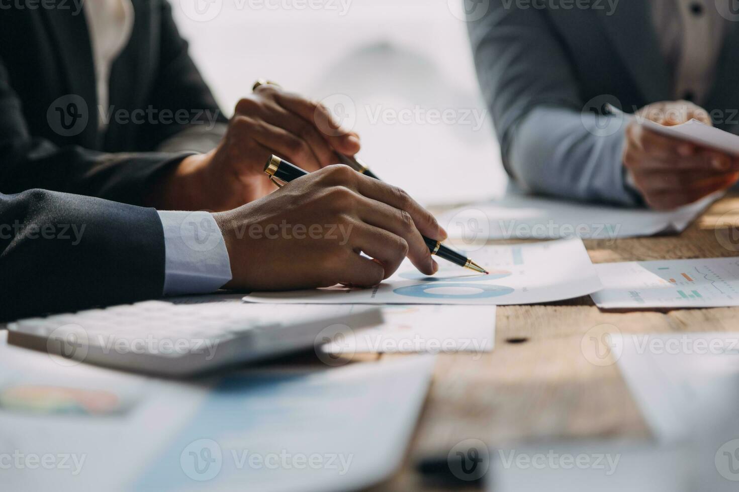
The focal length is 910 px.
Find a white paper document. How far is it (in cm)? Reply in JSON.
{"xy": [471, 286], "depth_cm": 57.0}
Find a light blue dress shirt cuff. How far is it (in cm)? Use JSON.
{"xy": [193, 253], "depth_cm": 54.3}
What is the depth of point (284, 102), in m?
0.715
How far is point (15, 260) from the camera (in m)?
0.505
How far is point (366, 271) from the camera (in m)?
0.561
